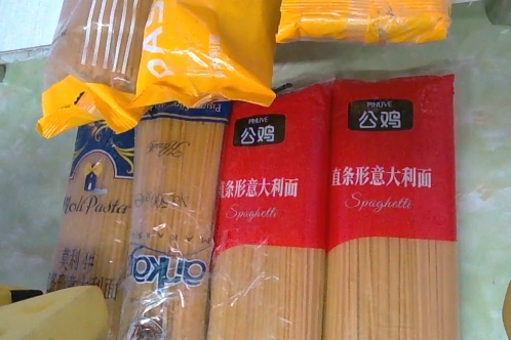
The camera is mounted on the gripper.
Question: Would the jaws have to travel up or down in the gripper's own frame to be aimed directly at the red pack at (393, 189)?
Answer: down

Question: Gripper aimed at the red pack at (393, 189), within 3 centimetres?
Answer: no

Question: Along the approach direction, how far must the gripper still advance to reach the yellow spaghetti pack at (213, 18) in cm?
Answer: 14.5 centimetres

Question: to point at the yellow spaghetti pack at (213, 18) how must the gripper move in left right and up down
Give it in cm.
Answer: 4.5 centimetres to the left, 4.5 centimetres up

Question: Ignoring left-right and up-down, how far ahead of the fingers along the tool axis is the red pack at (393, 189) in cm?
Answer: 13.3 centimetres

